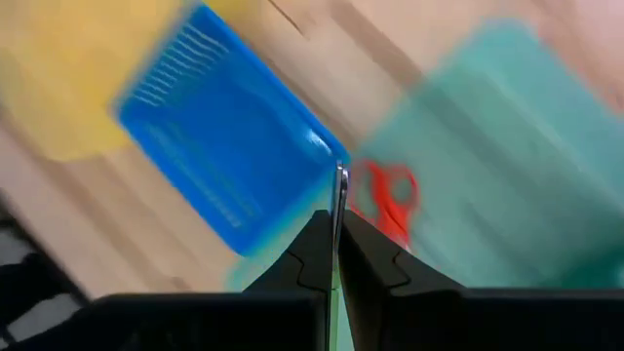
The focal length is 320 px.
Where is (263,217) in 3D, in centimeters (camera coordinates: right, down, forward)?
(-4.1, 4.0, 28.0)

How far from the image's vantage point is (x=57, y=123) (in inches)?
12.96

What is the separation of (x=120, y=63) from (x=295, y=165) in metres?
0.198

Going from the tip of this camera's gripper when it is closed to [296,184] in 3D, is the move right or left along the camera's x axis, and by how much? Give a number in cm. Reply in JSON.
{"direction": "left", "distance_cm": 2.2}

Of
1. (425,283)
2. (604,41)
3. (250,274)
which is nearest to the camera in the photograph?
(425,283)

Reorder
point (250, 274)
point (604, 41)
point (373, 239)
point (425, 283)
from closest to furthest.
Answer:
1. point (425, 283)
2. point (373, 239)
3. point (604, 41)
4. point (250, 274)

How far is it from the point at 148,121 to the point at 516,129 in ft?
0.944

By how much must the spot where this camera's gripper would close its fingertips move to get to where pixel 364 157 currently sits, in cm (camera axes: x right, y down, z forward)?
(3.4, -3.1, 15.3)

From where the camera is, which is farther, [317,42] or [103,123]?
[103,123]

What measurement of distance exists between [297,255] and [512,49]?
9.45 inches

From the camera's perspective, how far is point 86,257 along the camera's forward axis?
1.141 ft

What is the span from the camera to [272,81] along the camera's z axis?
0.215 metres

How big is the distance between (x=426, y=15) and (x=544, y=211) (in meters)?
0.172

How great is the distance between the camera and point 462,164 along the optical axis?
0.805 ft

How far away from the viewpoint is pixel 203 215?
0.781 feet

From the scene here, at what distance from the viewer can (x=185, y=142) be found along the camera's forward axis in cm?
28.2

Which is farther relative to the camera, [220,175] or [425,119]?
[220,175]

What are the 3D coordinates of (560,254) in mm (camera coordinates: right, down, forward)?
(189, 62, 238)

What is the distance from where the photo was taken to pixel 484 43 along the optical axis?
23.0 centimetres

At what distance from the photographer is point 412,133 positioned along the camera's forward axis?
0.250 meters

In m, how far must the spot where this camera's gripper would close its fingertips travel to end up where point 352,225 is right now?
0.017

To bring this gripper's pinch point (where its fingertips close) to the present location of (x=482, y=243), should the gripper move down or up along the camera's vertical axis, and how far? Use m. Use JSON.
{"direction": "down", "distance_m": 0.037}

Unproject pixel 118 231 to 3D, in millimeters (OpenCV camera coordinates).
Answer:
(-202, 62, 332)

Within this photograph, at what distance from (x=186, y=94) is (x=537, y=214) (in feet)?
0.994

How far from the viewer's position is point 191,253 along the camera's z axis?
1.033 ft

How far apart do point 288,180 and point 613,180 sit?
242mm

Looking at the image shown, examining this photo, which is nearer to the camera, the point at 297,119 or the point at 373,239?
the point at 373,239
